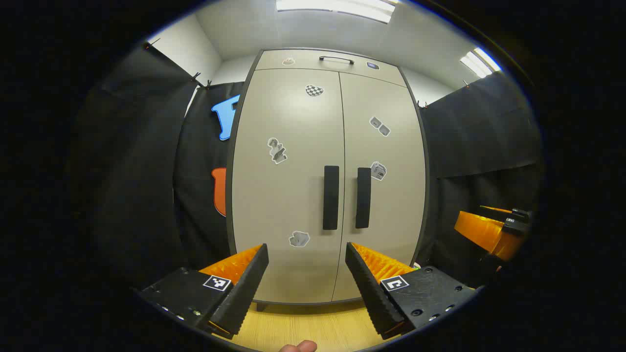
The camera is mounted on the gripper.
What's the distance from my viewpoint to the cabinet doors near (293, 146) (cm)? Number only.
32.5

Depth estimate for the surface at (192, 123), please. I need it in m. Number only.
0.646

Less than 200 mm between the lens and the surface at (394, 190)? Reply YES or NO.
NO

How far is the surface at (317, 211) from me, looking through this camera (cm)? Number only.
32.4

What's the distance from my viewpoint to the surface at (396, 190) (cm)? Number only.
34.0

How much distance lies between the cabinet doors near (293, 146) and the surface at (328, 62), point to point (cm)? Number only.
33.5

